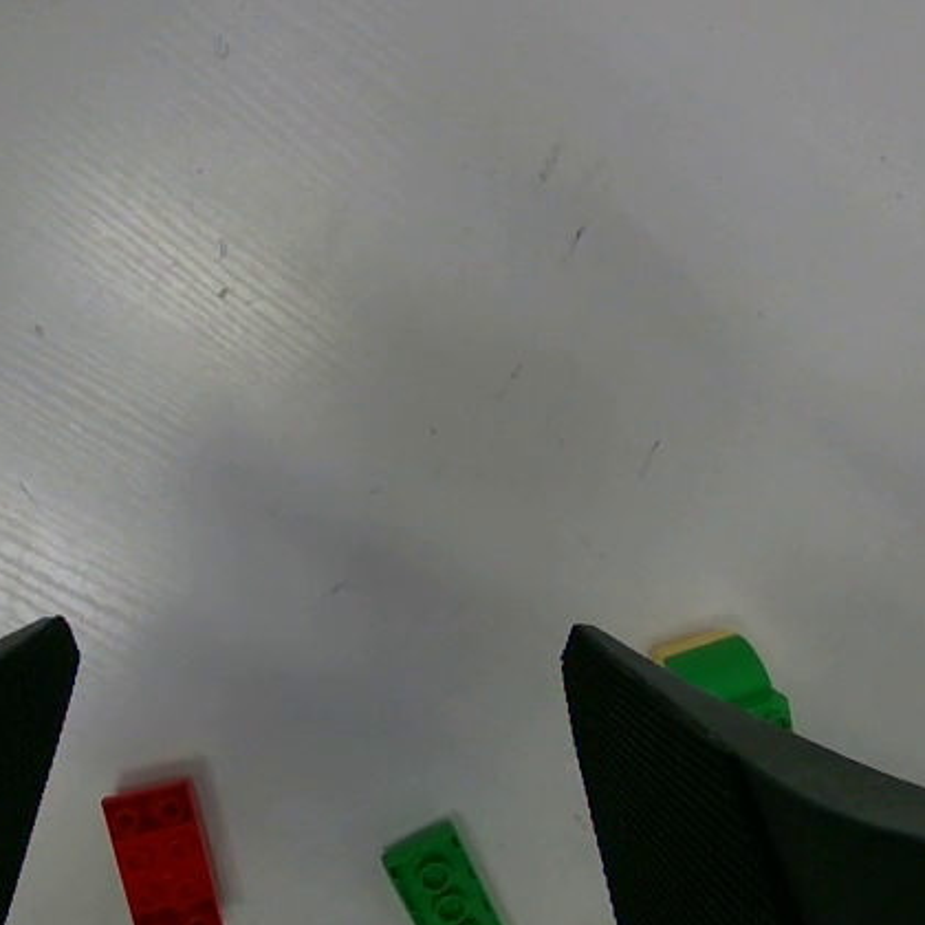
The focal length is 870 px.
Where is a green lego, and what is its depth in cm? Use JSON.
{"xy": [437, 884], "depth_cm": 34.0}
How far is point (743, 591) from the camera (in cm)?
34.6
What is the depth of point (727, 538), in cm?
34.1
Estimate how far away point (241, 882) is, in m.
0.338
